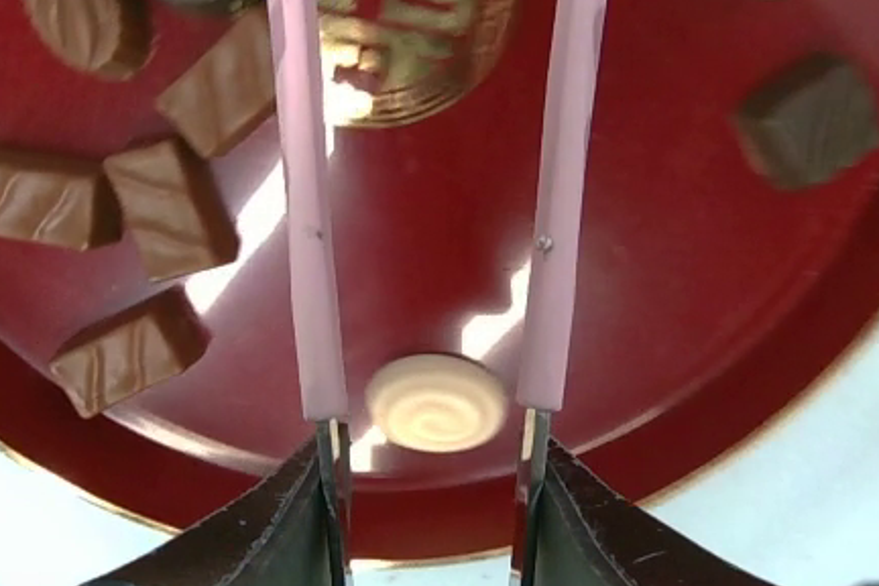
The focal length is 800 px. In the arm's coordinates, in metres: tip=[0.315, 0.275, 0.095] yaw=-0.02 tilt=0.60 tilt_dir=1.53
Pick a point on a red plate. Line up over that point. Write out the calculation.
Red plate: at (633, 304)
Going straight down, the gripper lands at: (432, 331)
Gap right in the picture ≈ 0.056 m
Gap up in the picture ≈ 0.007 m
Picture right, in the arm's axes = (cos(yaw), sin(yaw)) = (cos(-0.02), sin(-0.02)) = (1.000, -0.020)
Picture up, in the arm's axes = (-sin(yaw), cos(yaw)) = (0.020, 1.000)
Move = gap right · picture right + gap up · picture up = 0.056 · (1.000, -0.020) + 0.007 · (0.020, 1.000) = (0.056, 0.006) m
Goal = tip + move = (0.315, 0.275) + (0.056, 0.006) = (0.371, 0.281) m
Distance to move = √(0.056² + 0.006²) = 0.056 m
Lined up already (within 0.02 m)? 0.056 ≥ 0.02, so no
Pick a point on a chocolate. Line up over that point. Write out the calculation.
Chocolate: at (440, 401)
Going straight down, the gripper lands at: (432, 331)
Gap right in the picture ≈ 0.001 m
Gap up in the picture ≈ -0.017 m
Picture right, in the arm's axes = (cos(yaw), sin(yaw)) = (cos(-0.02), sin(-0.02)) = (1.000, -0.020)
Picture up, in the arm's axes = (-sin(yaw), cos(yaw)) = (0.020, 1.000)
Move = gap right · picture right + gap up · picture up = 0.001 · (1.000, -0.020) + (-0.017) · (0.020, 1.000) = (0.001, -0.017) m
Goal = tip + move = (0.315, 0.275) + (0.001, -0.017) = (0.316, 0.258) m
Distance to move = √(0.001² + (-0.017)²) = 0.017 m
Lined up already (within 0.02 m)? 0.017 < 0.02, so yes
